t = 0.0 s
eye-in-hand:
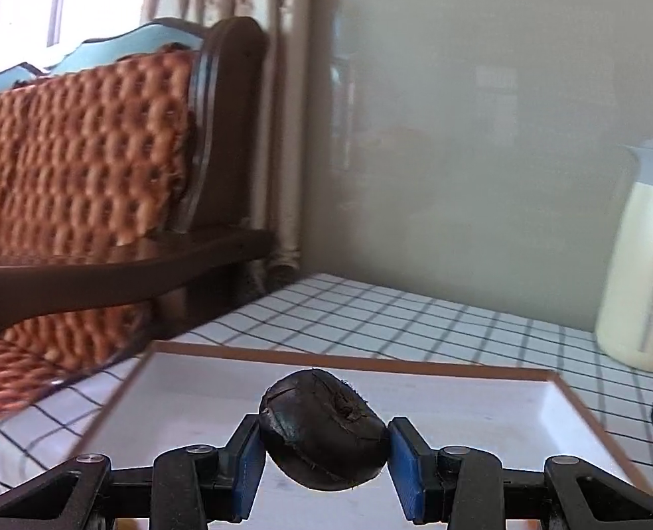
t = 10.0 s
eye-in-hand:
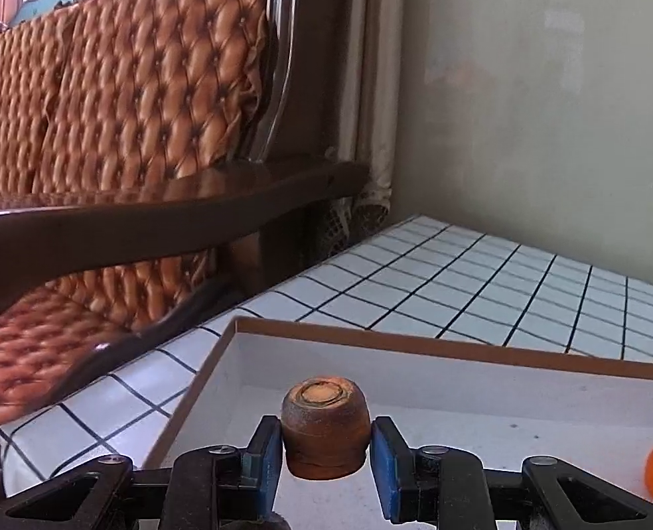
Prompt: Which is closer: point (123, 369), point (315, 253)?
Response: Point (123, 369)

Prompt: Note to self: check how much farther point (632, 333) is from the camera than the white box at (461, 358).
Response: 12.5 cm

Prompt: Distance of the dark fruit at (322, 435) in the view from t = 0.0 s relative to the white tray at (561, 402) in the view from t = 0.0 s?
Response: 29.6 cm

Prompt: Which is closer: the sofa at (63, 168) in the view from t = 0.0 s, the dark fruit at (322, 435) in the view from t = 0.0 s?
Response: The dark fruit

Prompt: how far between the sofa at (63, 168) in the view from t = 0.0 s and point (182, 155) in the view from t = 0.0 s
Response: 27.2 cm

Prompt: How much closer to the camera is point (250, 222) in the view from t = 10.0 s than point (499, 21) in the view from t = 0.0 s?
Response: 16.9 cm

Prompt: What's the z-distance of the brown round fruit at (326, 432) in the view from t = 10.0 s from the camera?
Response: 12.7 cm

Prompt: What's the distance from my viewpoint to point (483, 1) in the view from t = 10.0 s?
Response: 55.8 cm

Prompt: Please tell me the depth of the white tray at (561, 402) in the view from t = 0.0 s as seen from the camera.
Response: 34.6 cm

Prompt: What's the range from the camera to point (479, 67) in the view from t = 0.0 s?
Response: 65.8 cm

